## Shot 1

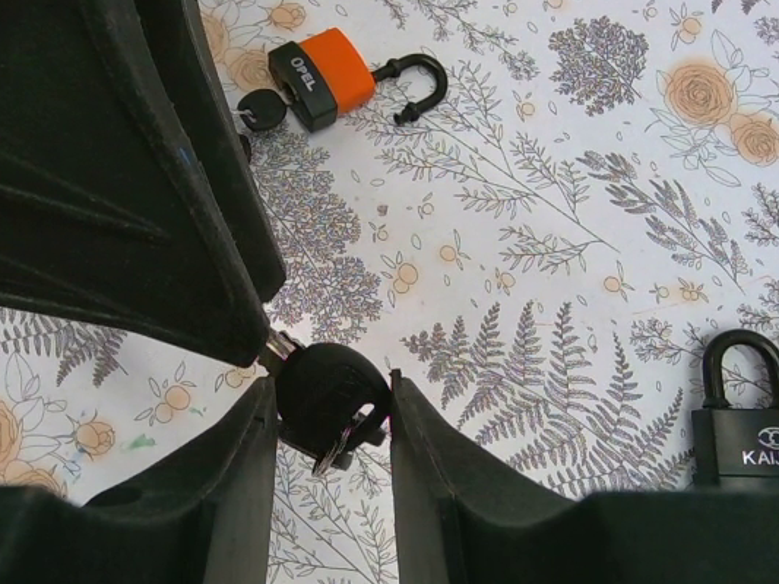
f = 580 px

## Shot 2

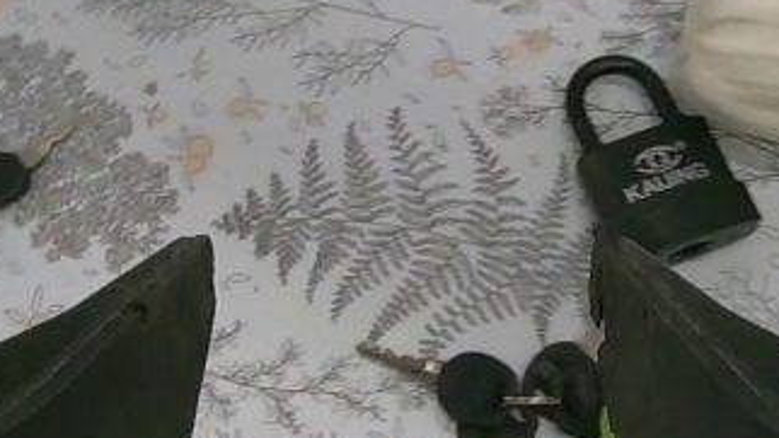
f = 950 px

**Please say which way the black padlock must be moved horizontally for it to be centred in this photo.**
left

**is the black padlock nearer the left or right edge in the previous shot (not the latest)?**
right

